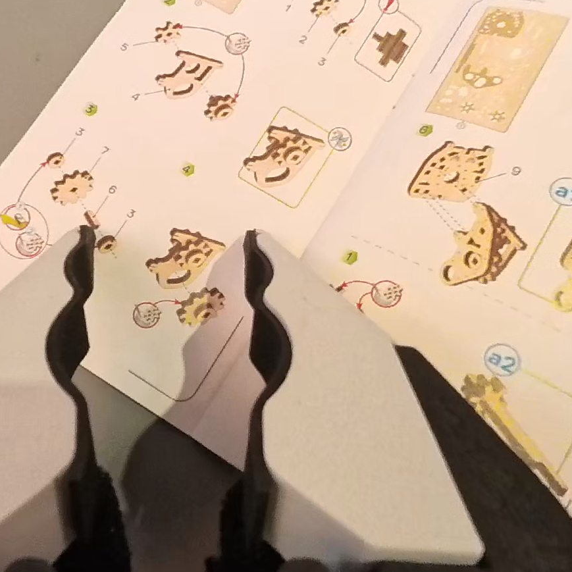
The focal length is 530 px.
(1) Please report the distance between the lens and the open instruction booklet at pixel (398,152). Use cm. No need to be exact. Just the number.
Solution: 17
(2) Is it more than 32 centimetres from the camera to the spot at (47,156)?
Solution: No
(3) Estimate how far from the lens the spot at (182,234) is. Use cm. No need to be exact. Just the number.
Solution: 15
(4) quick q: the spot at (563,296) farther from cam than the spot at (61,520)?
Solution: Yes
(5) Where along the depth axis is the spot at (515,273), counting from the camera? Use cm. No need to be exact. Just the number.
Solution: 17
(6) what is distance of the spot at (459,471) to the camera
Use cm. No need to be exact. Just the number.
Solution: 8
